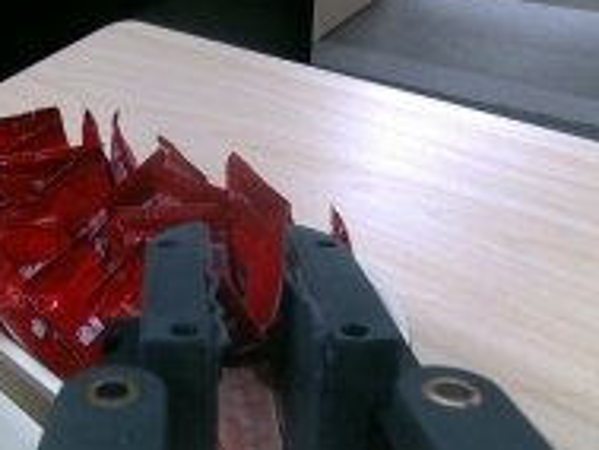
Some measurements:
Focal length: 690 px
[INFO] point (438, 90) depth estimate: 183 centimetres.
[INFO] point (445, 23) observed depth: 211 centimetres.
[INFO] Euclidean point (445, 23)–point (356, 198): 181 centimetres.
[INFO] depth at point (39, 229): 18 centimetres.
[INFO] depth to point (356, 198): 43 centimetres.
[INFO] distance camera to point (166, 134): 50 centimetres.
[INFO] distance between point (39, 229) and point (438, 90): 173 centimetres.
